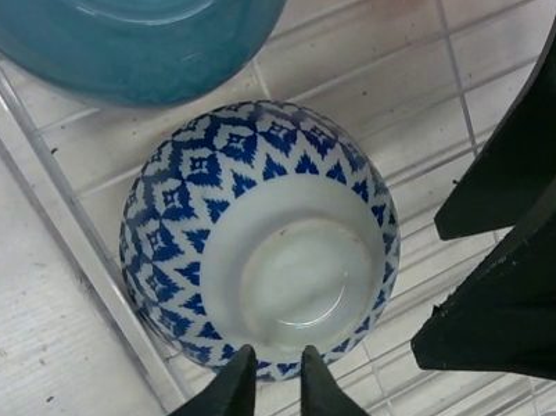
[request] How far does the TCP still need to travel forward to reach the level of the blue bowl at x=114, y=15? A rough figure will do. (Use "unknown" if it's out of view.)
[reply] 8 cm forward.
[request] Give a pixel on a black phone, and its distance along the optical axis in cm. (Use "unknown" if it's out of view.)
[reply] unknown
